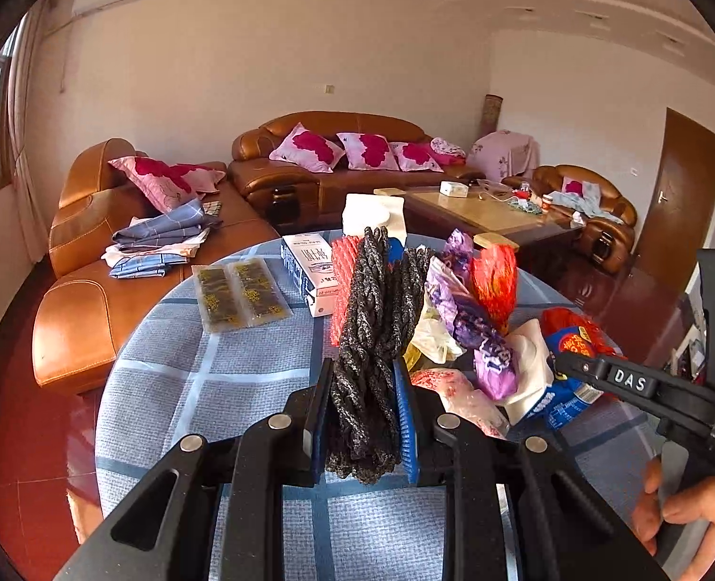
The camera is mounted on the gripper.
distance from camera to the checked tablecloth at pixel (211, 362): 24.1 cm
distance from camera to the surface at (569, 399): 17.1 cm
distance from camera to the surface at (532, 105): 290.3 cm
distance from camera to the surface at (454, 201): 141.2 cm
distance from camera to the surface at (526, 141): 298.2 cm
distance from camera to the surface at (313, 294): 29.7 cm
